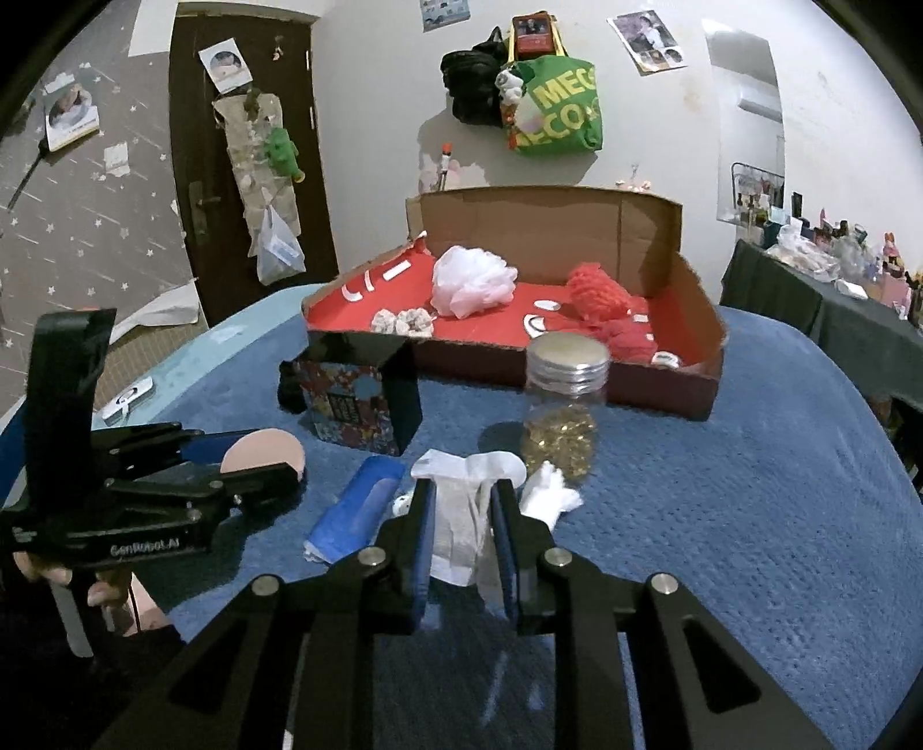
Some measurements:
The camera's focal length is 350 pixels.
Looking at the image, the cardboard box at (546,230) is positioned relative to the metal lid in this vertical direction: up.
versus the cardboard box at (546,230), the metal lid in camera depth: closer
